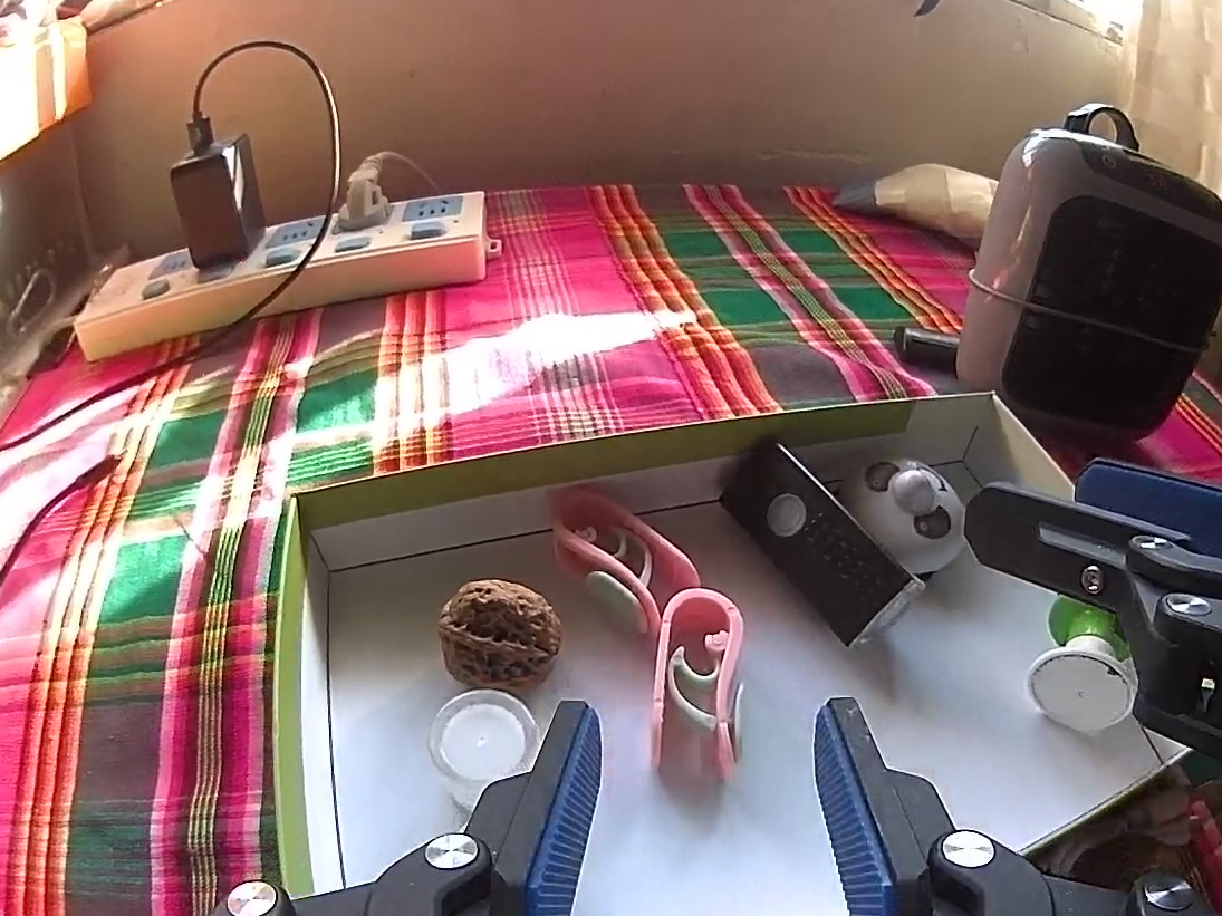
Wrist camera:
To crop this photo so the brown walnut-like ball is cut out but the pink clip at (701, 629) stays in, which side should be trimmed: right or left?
Left
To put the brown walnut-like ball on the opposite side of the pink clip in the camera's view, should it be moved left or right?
Right
